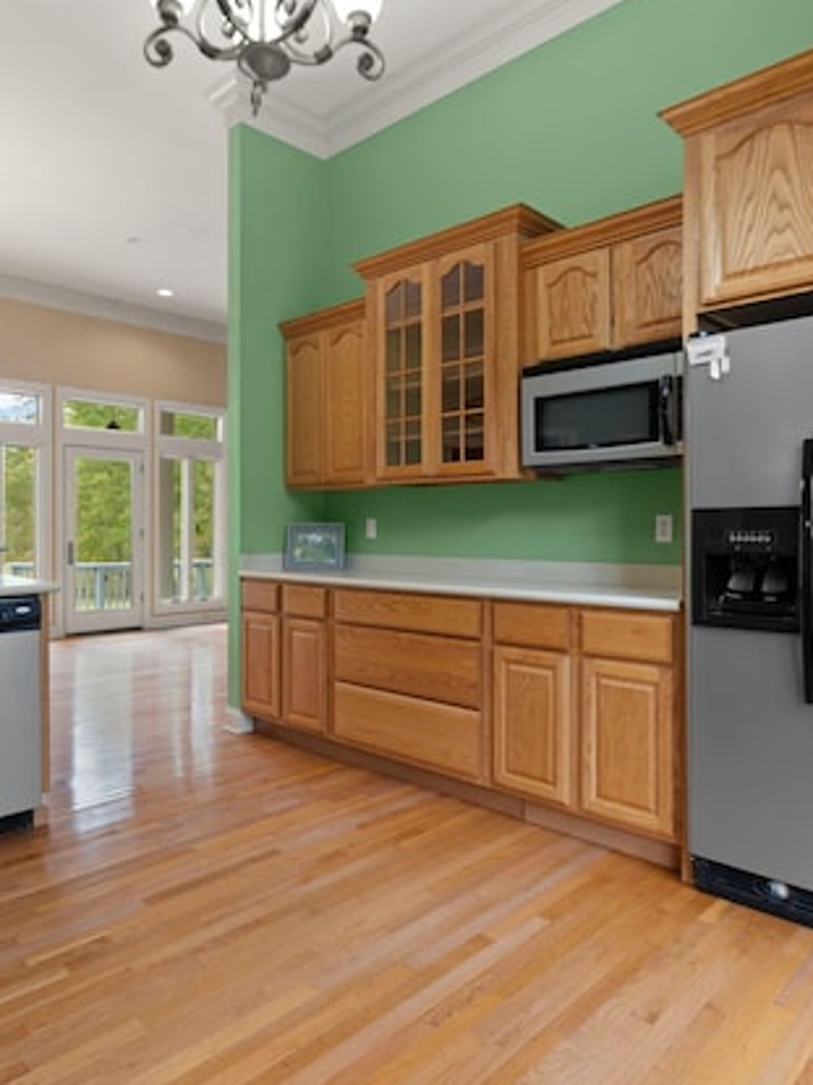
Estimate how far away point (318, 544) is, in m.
4.406
